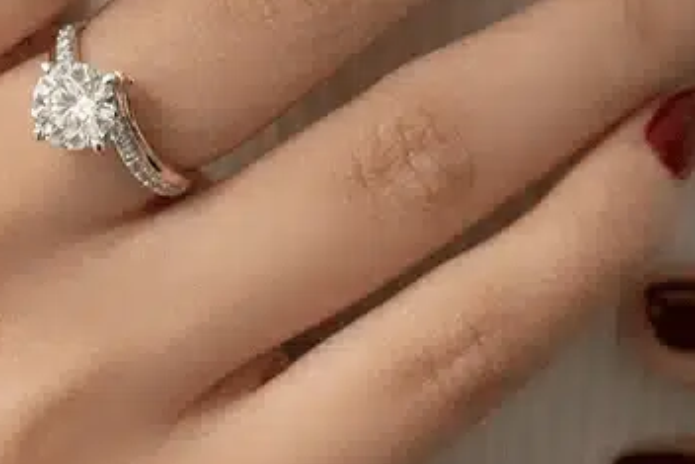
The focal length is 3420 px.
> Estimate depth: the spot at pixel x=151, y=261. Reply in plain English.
Close to 36.3 cm.
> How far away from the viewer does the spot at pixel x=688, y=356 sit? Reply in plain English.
That's 38.0 cm.
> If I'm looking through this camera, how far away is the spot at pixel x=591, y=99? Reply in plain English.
Approximately 36.6 cm.
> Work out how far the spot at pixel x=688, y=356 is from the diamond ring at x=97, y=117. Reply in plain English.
I get 7.4 cm.
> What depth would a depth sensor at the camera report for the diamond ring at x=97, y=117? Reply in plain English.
I'd estimate 36.1 cm.
